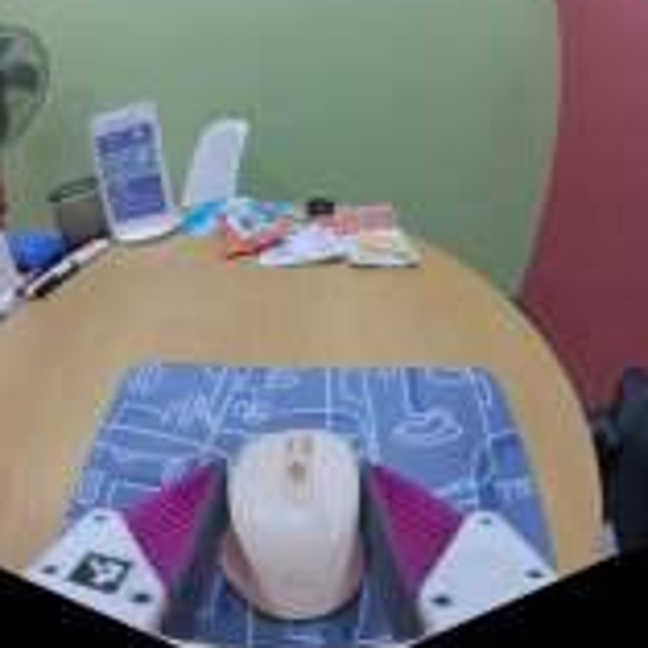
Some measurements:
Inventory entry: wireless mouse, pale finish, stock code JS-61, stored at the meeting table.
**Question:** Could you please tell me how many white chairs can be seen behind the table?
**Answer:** There is one white chair.

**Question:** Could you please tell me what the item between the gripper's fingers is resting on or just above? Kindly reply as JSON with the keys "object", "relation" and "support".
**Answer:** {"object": "computer mouse", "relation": "on or just above", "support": "mouse mat"}

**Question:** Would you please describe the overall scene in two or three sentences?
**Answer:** A gripper with purple ribbed parts is positioned around a pale mouse over a blue mat with white line drawings, on a wooden table. Further back are some colourful packets, an upright display card, a dark cup and some pens. Behind the table there are a white chair, part of a fan, and green and red walls.

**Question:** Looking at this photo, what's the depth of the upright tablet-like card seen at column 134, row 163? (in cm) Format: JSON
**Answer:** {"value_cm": 40.1}

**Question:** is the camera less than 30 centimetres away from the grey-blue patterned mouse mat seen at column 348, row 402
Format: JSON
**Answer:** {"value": true}

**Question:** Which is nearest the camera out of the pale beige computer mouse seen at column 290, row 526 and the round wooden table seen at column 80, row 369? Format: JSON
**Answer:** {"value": "pale beige computer mouse"}

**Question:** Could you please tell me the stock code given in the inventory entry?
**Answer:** The stock code is JS-61.

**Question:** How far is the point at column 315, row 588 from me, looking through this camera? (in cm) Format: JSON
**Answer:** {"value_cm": 12.9}

